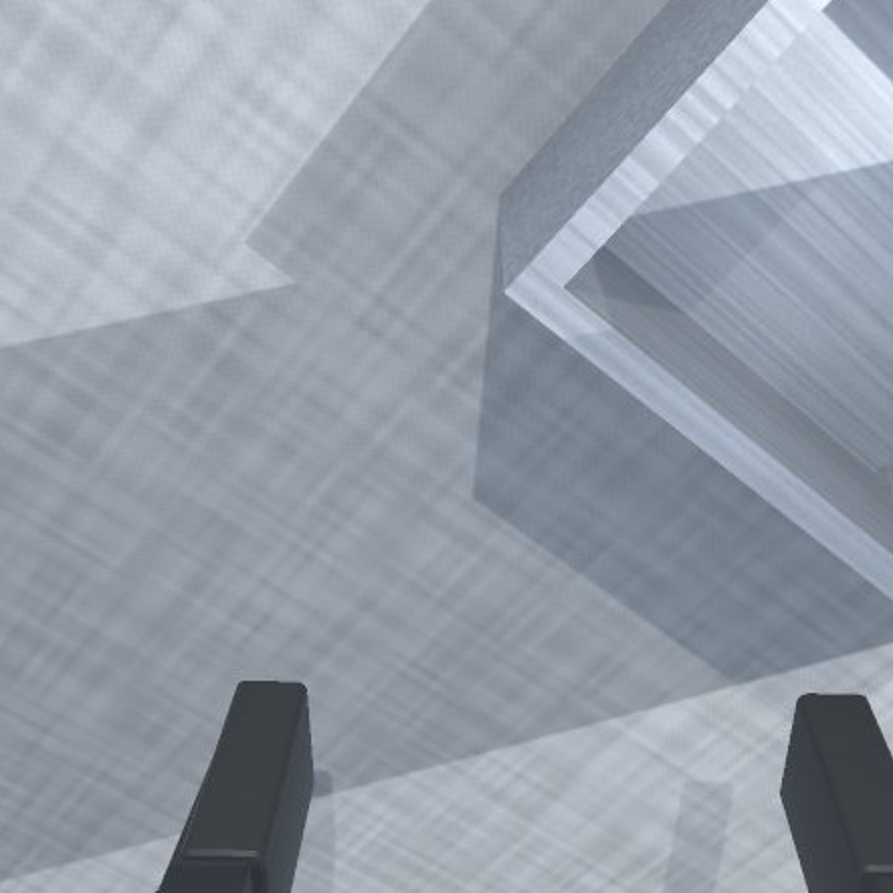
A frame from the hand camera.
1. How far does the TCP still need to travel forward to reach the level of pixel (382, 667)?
Approximately 4.8 centimeters
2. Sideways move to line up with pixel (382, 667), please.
3.2 centimeters left
